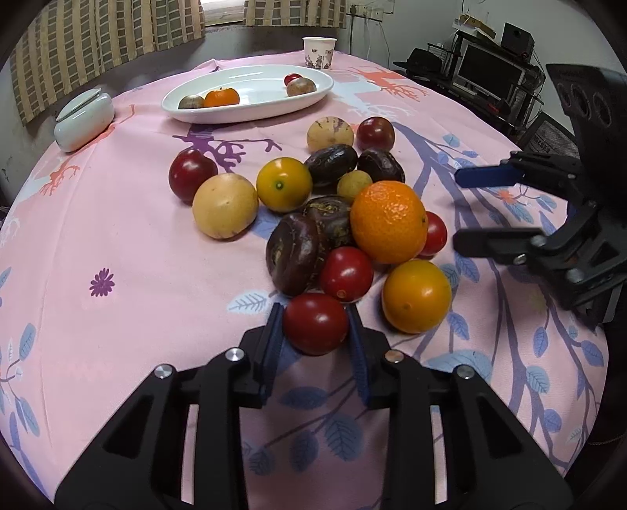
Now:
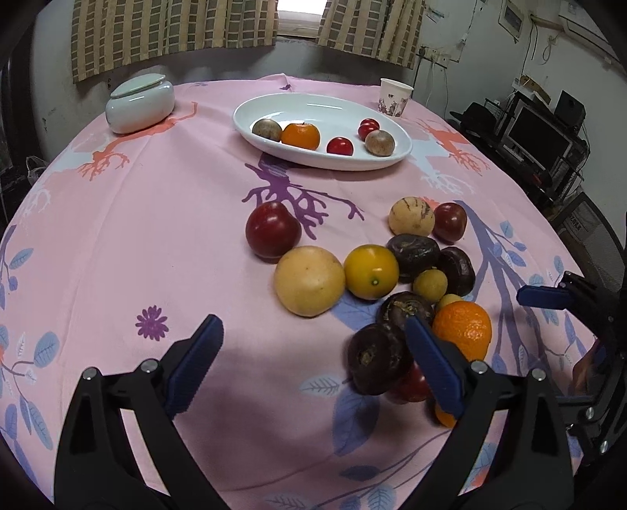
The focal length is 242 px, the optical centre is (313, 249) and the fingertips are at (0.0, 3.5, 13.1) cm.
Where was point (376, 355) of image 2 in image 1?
[283, 247]
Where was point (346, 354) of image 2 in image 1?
[266, 263]
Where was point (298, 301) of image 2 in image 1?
[210, 222]
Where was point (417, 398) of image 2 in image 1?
[351, 294]
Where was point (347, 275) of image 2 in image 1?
[258, 191]
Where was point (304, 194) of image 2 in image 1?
[224, 143]
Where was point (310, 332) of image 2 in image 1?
[232, 253]
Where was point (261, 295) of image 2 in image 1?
[187, 233]
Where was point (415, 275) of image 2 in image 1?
[336, 182]
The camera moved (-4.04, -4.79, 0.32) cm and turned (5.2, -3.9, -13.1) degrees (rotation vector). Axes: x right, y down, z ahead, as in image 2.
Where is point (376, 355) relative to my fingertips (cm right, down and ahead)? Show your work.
Match in image 1: (283, 247)
Lens distortion: too large to triangulate
Depth ≈ 11.7 cm
Right of the camera ≈ 3.4 cm
Down from the camera ≈ 5.7 cm
From the fingertips = (right, down, depth) − fingertips = (3.4, 5.7, 11.7) − (0.0, 3.5, 13.1) = (3.4, 2.2, -1.4) cm
Between the fingers? maybe
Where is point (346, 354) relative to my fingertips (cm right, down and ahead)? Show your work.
Match in image 1: (266, 263)
Lens distortion: too large to triangulate
Depth ≈ 14.2 cm
Right of the camera ≈ 2.1 cm
Down from the camera ≈ 6.7 cm
From the fingertips = (right, down, depth) − fingertips = (2.1, 6.7, 14.2) − (0.0, 3.5, 13.1) = (2.1, 3.2, 1.1) cm
Between the fingers? no
